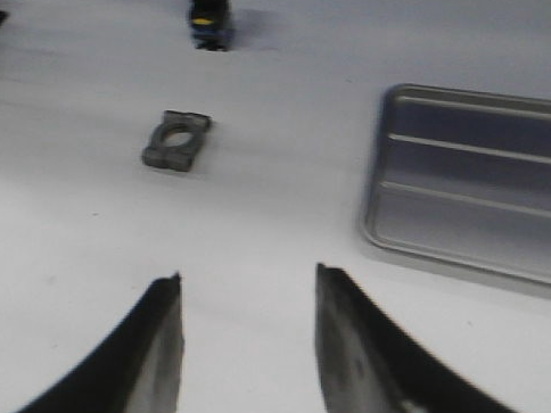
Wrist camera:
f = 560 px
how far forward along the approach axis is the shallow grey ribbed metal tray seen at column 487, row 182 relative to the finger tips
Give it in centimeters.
25.6 centimeters.
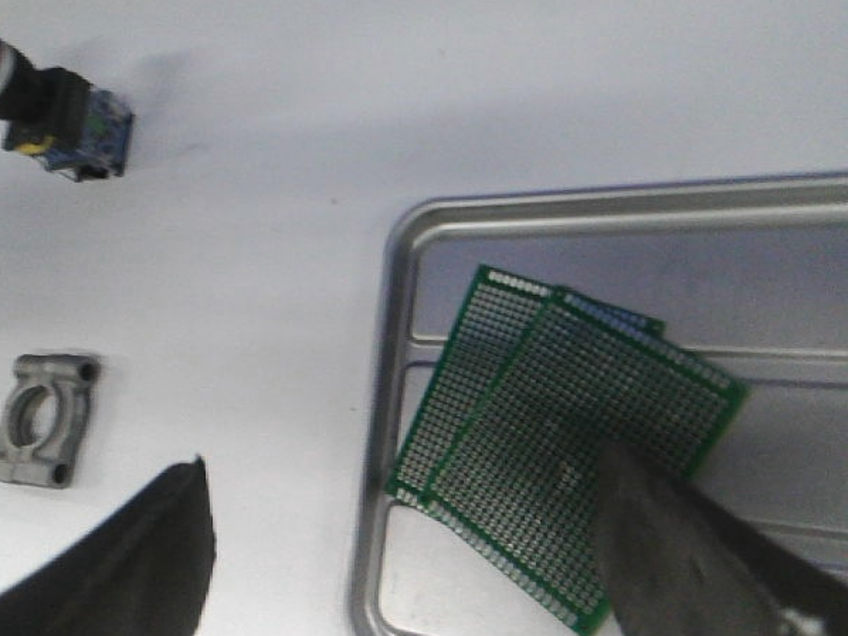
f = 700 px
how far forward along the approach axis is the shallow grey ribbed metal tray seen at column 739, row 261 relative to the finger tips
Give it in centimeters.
9.7 centimeters.
